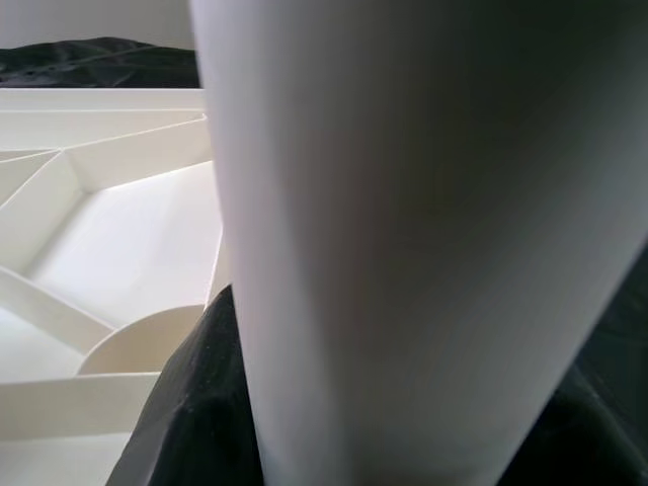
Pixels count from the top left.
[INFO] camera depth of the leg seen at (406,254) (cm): 4.9
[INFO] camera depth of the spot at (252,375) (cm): 6.0
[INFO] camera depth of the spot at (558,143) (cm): 4.4
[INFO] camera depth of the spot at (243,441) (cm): 6.0
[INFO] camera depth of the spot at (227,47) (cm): 4.7
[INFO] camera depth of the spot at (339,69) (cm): 4.2
